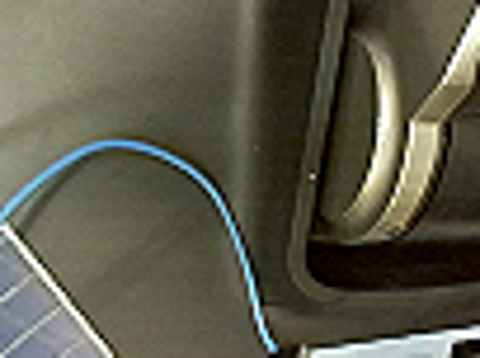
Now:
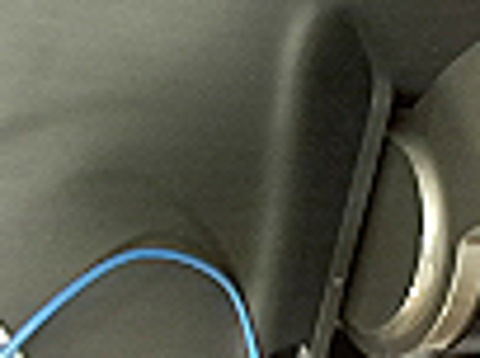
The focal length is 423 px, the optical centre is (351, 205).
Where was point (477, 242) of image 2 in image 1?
[428, 120]
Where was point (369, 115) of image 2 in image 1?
[327, 11]
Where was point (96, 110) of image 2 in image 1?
[66, 11]
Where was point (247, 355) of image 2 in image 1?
[232, 253]
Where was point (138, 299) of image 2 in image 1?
[123, 194]
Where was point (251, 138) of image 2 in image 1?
[221, 44]
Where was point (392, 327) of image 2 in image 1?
[360, 207]
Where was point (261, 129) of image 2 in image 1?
[229, 35]
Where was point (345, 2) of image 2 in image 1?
out of view
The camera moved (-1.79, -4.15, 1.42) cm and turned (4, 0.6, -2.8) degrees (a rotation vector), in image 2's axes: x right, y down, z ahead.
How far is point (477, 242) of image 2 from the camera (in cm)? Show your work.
In image 1: (428, 120)
Lens distortion: small
Corrected for the turn = (428, 120) rotated by (-4, -0.6, 2.8) degrees = (426, 154)
Parallax in y = 154 - 242 = -88 px
Pixels from centre = 154 - 205 = -51 px
Depth = (focal length * move down - pixels from centre * move ahead) / parallax = (423 * (-4.15) - (-51) * 1.42) / (-88) = (-1755.45 - (-72.42)) / (-88) = -1683.03 / (-88) = 19.1 cm
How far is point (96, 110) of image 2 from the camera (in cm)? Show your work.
In image 1: (66, 11)
Lens distortion: small
Corrected for the turn = (66, 11) rotated by (-4, -0.6, 2.8) degrees = (77, 31)
Parallax in y = 31 - 110 = -79 px
Pixels from centre = 31 - 205 = -174 px
Depth = (focal length * move down - pixels from centre * move ahead) / parallax = (423 * (-4.15) - (-174) * 1.42) / (-79) = (-1755.45 - (-247.08)) / (-79) = -1508.37 / (-79) = 19.1 cm
